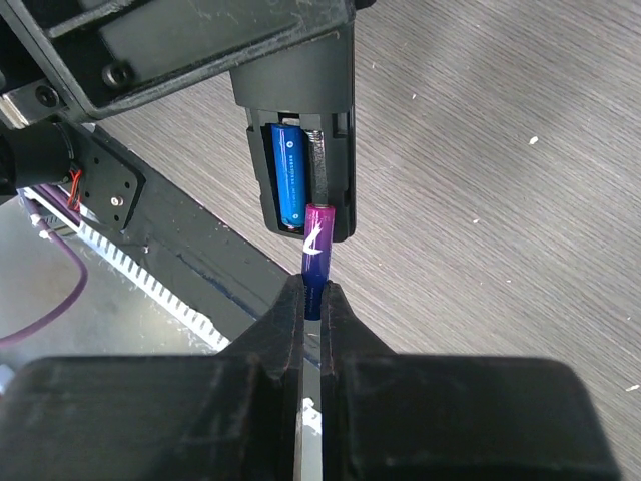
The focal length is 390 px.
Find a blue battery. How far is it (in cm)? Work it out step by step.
Location: (285, 135)
Opposite edges: (277, 177), (305, 174)
Apparent span = sqrt((305 - 277)**2 + (177 - 174)**2) = 28 px
Actual span ~ 1.0 cm
Depth = focal length * actual span / apparent span = 390 * 1.0 / 28 = 13.9 cm
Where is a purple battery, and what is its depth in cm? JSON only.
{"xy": [318, 215], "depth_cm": 13.2}
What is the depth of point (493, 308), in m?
0.29
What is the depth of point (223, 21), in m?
0.10
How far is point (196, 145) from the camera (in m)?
0.33
